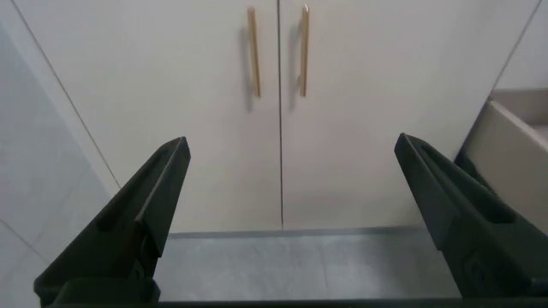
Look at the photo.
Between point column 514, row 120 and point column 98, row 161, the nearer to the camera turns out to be point column 514, row 120.
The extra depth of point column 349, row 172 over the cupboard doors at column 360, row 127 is 3 inches.
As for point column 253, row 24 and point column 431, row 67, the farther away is point column 431, row 67.
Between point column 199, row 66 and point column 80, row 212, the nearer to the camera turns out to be point column 199, row 66.
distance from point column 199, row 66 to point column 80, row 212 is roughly 17 inches
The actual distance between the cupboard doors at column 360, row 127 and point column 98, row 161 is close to 22 inches.
